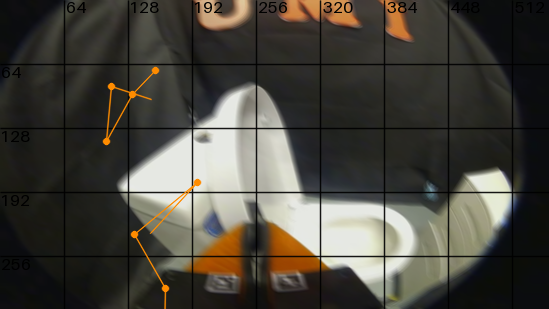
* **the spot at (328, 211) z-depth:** 55.5 cm
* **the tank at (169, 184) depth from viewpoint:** 18.2 cm
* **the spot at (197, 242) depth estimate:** 18.9 cm
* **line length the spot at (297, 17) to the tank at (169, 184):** 97.9 cm
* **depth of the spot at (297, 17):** 65.9 cm
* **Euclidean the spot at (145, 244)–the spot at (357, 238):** 96.9 cm
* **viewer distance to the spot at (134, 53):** 56.5 cm
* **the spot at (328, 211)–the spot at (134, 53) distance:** 116.4 cm
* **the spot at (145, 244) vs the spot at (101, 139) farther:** The spot at (145, 244)
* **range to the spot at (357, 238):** 54.1 cm
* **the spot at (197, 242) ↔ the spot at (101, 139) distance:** 73.1 cm
